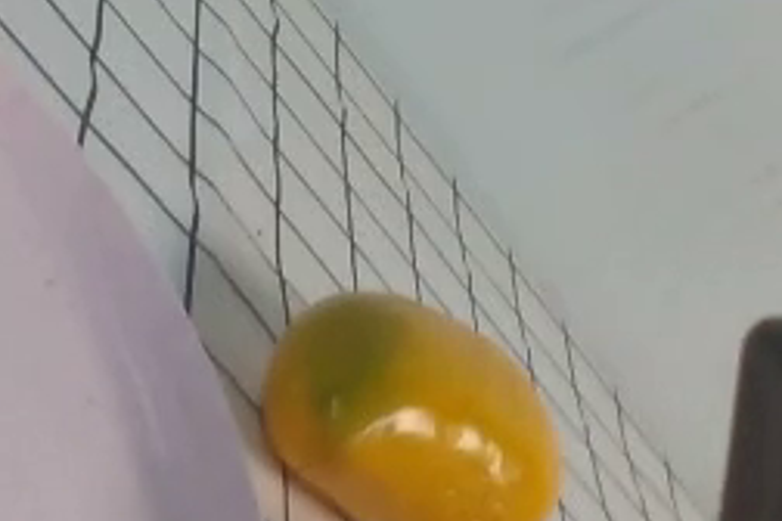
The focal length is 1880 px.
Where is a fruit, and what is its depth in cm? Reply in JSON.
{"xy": [395, 410], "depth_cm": 46.2}
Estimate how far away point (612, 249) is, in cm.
81.9
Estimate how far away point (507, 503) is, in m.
0.481
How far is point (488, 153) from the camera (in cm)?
79.7
